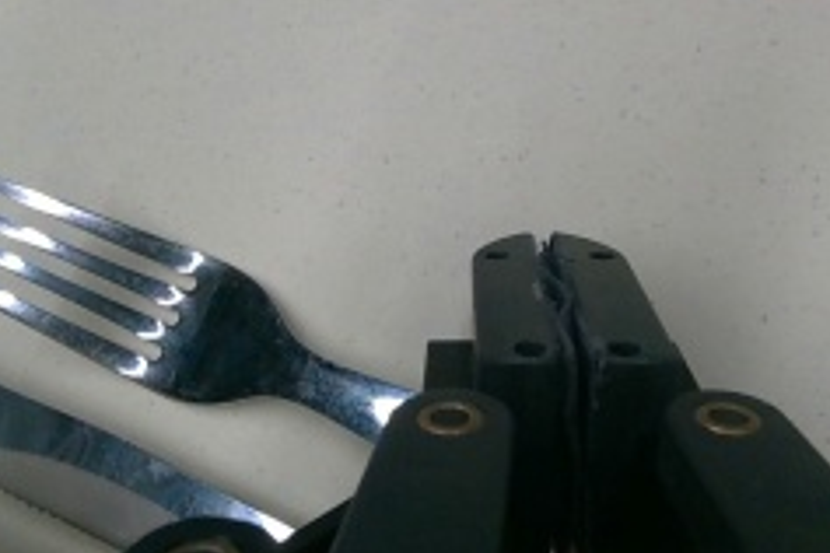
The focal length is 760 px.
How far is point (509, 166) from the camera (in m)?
0.121
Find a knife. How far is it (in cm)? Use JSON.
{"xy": [71, 467], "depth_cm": 12.5}
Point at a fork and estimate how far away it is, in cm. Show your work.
Pixel: (204, 344)
Edge pixels: (131, 375), (194, 250)
Span in pixels = √((194 − 131)² + (375 − 250)²) = 140 px
Real span ≈ 2.4 cm
Distance from the camera = focal length × real span ÷ span in pixels = 760 × 2.4 ÷ 140 = 13.0 cm
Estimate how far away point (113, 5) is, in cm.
15.4
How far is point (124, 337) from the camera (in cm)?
13.1
